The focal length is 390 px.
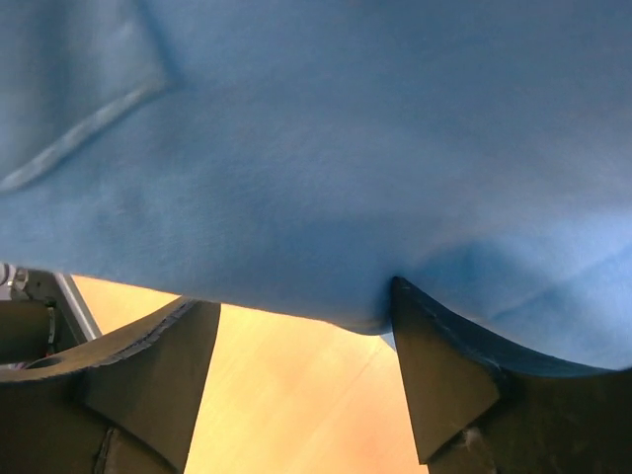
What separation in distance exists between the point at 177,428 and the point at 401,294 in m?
0.078

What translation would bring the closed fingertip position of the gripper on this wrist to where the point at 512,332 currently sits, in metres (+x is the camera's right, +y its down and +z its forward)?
(0.083, 0.018, 0.006)

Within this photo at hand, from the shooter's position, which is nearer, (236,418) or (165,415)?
(165,415)

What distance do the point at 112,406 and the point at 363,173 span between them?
0.089 meters

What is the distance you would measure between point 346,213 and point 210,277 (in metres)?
0.045

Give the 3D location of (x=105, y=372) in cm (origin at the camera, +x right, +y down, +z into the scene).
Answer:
(-3.9, 2.4, 7.0)

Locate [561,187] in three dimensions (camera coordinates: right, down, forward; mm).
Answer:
(87, -19, 137)

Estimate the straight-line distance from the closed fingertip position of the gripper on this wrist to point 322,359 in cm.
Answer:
11.1

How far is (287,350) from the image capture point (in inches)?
10.19

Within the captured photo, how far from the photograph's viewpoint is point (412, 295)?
123 millimetres

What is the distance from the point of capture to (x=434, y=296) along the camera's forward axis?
0.494ft

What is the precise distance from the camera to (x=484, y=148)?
0.129 m

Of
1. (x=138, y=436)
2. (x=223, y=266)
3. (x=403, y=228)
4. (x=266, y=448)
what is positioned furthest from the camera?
(x=266, y=448)

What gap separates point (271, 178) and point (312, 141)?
1.6 cm

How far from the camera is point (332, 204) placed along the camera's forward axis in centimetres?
12.0

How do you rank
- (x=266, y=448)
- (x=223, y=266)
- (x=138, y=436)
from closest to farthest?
(x=138, y=436)
(x=223, y=266)
(x=266, y=448)

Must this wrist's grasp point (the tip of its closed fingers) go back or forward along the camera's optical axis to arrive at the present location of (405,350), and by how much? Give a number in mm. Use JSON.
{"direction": "back", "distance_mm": 23}

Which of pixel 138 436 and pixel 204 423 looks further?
pixel 204 423

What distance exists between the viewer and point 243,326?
0.281m

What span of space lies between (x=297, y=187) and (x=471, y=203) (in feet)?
0.210

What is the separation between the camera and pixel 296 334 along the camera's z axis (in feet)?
0.840

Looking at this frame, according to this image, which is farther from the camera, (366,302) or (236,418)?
(236,418)

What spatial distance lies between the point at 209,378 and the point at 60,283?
23.2 centimetres

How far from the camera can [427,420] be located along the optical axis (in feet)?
0.338

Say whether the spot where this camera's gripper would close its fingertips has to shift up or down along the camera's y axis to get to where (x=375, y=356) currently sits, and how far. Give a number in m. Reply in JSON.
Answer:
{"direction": "down", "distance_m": 0.049}

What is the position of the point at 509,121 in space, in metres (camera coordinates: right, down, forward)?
(0.063, -0.039, 0.127)

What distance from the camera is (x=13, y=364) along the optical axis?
37.0 cm
